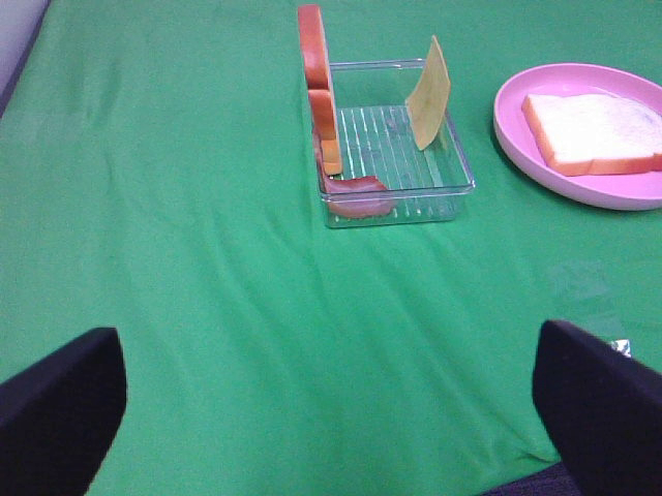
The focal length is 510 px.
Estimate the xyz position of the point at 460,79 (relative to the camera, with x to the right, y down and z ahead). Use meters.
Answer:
(0.157, -0.174, 0.610)

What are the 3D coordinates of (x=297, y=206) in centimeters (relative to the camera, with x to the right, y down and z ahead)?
(-3.0, -1.8, 47.6)

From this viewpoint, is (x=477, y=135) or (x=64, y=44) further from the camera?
(x=64, y=44)

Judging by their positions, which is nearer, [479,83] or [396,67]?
[396,67]

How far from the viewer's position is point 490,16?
70.1 centimetres

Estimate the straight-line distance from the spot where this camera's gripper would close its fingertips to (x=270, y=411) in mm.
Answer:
257

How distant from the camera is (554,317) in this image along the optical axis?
0.41 meters

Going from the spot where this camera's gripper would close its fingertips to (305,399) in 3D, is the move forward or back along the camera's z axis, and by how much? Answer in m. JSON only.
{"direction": "forward", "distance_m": 0.240}

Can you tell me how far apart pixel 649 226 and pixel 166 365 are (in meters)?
0.43

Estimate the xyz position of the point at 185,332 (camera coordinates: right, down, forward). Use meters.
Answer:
(-0.110, 0.082, 0.393)

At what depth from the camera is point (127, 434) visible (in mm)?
345

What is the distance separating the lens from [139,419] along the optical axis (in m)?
0.35

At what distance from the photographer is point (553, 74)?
0.58m

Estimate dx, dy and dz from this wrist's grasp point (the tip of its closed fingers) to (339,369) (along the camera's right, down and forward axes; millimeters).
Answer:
(8, 74, 254)

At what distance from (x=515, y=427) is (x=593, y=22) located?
58.4 centimetres

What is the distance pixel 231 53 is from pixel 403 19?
9.41 inches

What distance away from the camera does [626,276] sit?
43.2 centimetres

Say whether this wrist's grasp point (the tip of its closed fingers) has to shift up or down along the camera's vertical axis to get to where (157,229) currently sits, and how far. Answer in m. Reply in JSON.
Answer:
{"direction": "up", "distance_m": 0.028}

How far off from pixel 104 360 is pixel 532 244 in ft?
1.35

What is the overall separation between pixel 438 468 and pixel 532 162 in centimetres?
28.5

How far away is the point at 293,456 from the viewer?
33.7cm

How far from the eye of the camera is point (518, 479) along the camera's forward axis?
33.2 cm

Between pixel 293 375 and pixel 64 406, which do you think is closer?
pixel 64 406

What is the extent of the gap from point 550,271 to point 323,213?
0.658 ft

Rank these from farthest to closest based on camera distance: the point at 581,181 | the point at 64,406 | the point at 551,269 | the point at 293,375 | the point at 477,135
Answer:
the point at 477,135
the point at 581,181
the point at 551,269
the point at 293,375
the point at 64,406

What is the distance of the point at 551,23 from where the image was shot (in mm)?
692

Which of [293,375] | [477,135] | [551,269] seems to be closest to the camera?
[293,375]
